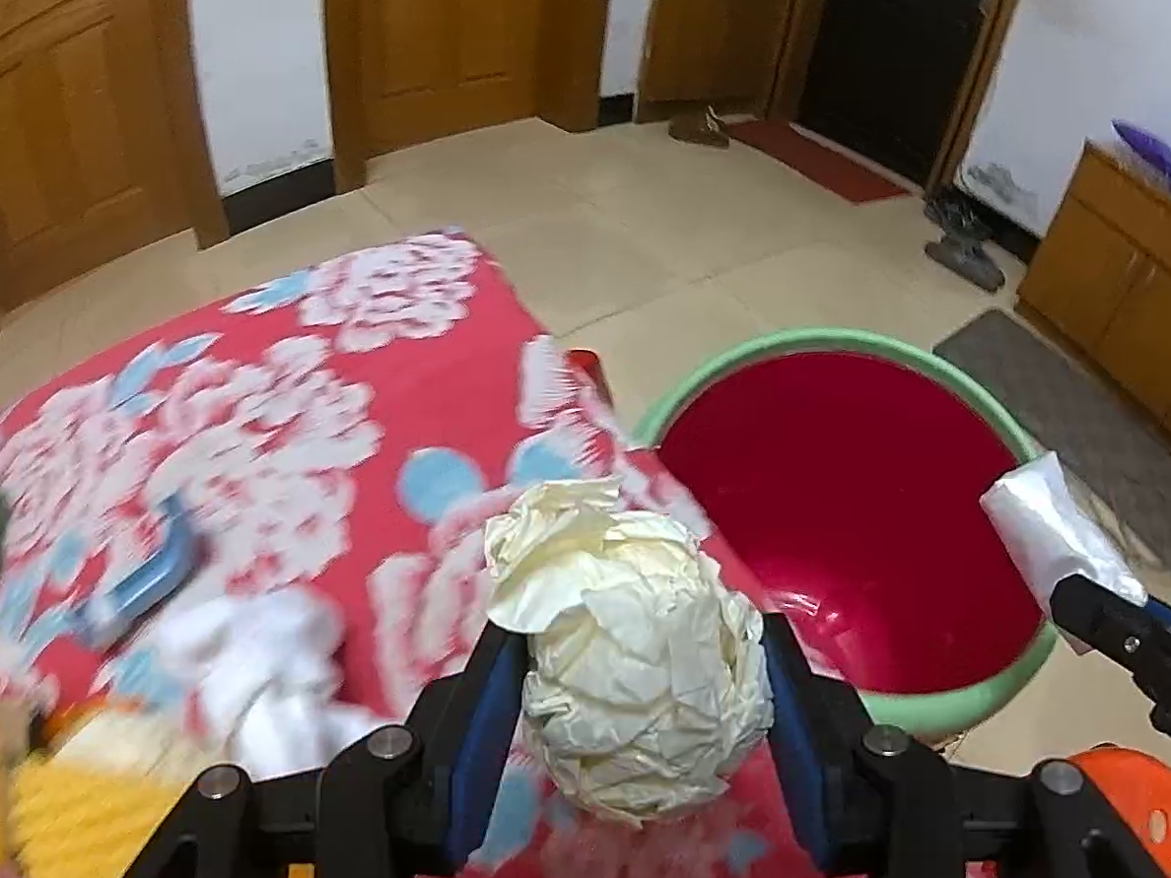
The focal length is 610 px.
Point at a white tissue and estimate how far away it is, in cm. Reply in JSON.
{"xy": [645, 693], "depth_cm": 9.4}
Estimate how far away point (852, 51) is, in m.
2.029
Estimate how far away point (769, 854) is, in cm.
15.5
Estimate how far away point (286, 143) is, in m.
1.280
